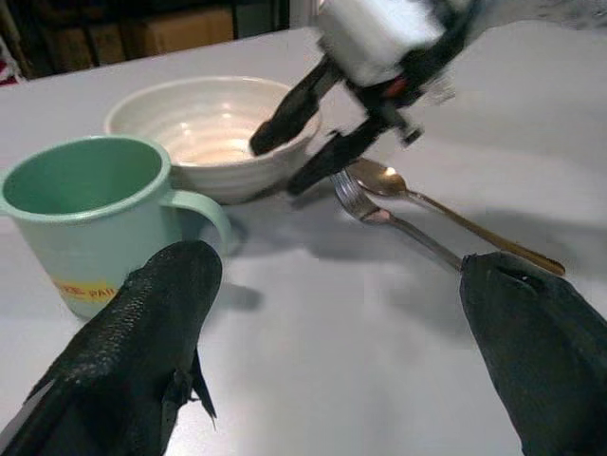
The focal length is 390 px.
Operator: Tell me how far into the scene point (99, 242) sits, measured from the camera. Give it in cm.
Robot: 19.5 cm.
Operator: what is distance of point (322, 360) to the camera
Give it in cm.
Robot: 22.5 cm.
Operator: Which is the far one, point (386, 31) or point (263, 159)?
Robot: Point (263, 159).
Operator: Can you see whether point (346, 428) or point (591, 284) is farther from the camera?
Robot: Point (591, 284).
Operator: How far from the camera would you say point (320, 320) is in cm?
Robot: 24.5 cm.
Operator: how far between point (263, 159) and point (320, 320)
Give it in cm.
Robot: 11.6 cm.
Operator: How far apart, point to point, are point (99, 242) and point (591, 284) in cm?
Robot: 31.7 cm.
